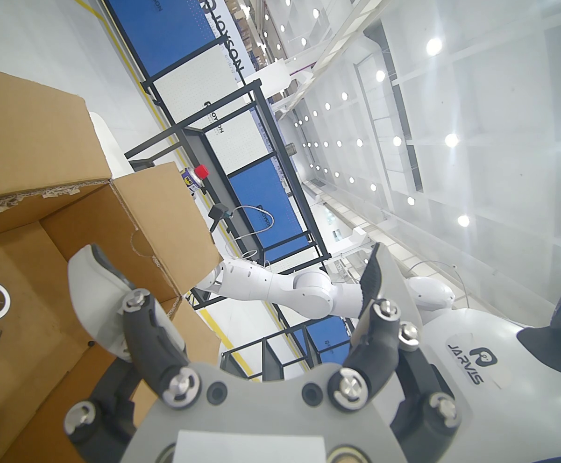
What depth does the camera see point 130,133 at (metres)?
1.879 m
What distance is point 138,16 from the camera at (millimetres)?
2280 mm
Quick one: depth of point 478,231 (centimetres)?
444.1 cm
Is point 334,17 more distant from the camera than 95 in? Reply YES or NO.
YES
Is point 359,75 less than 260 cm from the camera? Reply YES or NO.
NO
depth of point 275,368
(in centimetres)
166.6 cm
